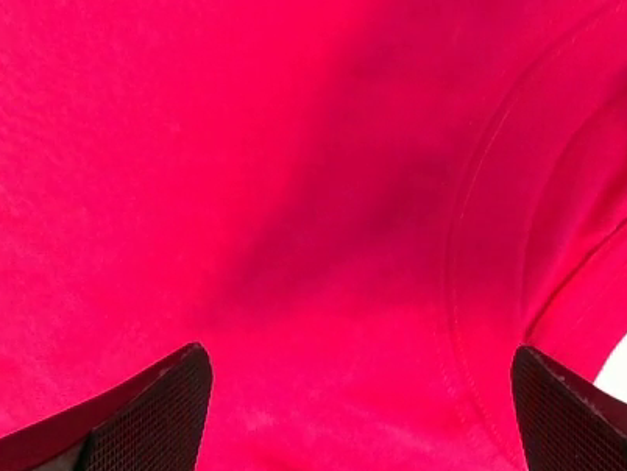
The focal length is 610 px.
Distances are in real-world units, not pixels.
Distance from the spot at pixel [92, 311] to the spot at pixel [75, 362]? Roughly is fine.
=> 2 cm
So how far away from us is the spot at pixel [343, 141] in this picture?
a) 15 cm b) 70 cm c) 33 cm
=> a) 15 cm
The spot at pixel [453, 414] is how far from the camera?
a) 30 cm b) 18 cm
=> b) 18 cm
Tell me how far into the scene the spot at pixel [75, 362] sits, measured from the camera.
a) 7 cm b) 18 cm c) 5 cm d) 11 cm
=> b) 18 cm
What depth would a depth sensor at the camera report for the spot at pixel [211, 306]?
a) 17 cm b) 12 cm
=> a) 17 cm
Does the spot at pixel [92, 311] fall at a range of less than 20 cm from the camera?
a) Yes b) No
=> a) Yes
